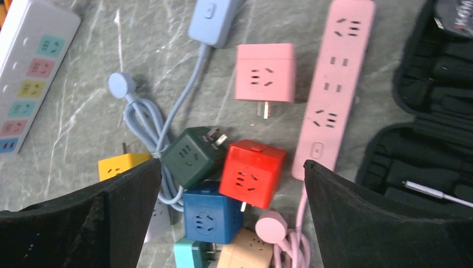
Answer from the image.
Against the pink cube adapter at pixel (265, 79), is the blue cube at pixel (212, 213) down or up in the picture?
Down.
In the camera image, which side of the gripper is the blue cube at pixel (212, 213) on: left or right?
Left.
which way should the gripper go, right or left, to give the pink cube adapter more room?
Left.
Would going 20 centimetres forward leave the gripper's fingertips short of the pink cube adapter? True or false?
False.
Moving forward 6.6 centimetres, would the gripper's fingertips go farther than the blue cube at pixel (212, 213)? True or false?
True.
